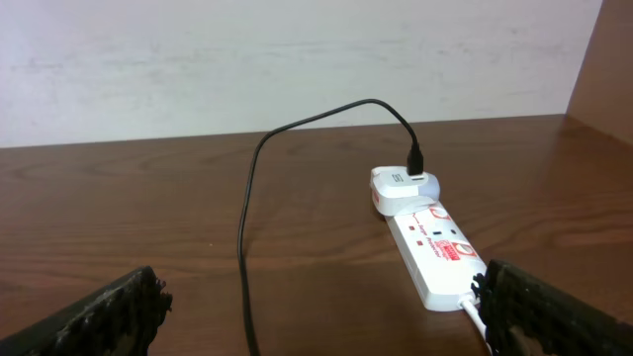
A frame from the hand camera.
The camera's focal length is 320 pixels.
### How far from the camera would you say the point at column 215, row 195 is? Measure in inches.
17.0 inches, roughly.

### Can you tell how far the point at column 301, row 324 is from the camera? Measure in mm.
Roughly 263 millimetres.

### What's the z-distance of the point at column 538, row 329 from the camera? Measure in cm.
That's 7.2 centimetres.

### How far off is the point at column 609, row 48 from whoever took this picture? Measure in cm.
I'd say 55.1 centimetres.

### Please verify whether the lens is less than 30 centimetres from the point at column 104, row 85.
no

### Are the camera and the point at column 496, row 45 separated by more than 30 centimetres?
yes

